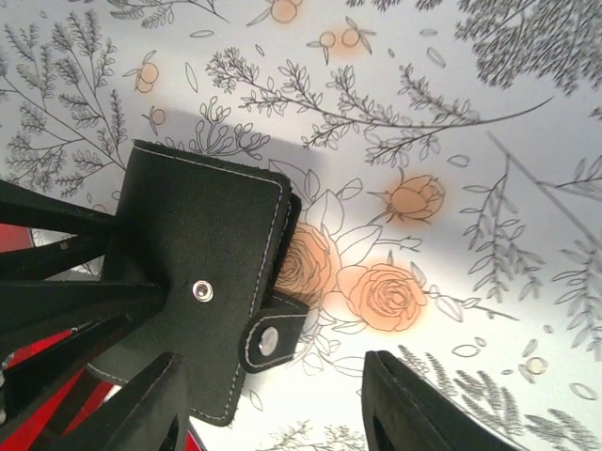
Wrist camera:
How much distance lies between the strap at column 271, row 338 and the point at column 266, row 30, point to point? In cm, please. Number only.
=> 12.2
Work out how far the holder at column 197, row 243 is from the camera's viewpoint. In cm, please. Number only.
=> 15.7
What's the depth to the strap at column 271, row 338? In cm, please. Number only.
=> 13.9
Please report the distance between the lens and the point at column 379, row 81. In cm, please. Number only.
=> 15.7
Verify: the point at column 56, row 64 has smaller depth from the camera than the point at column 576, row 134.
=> no
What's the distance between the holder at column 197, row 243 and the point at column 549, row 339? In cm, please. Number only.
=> 13.4
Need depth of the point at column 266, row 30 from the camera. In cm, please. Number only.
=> 16.6
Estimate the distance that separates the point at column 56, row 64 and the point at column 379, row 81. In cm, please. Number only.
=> 15.5
